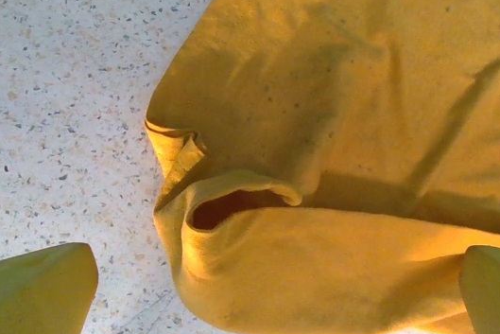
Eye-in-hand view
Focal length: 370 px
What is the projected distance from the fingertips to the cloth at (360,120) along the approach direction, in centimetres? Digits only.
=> 14.2
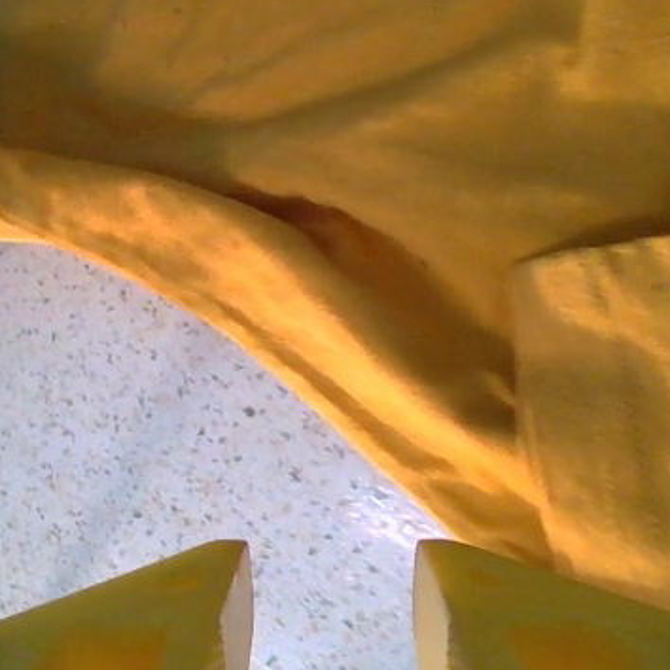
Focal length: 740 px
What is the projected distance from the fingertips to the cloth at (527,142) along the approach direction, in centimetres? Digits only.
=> 9.5
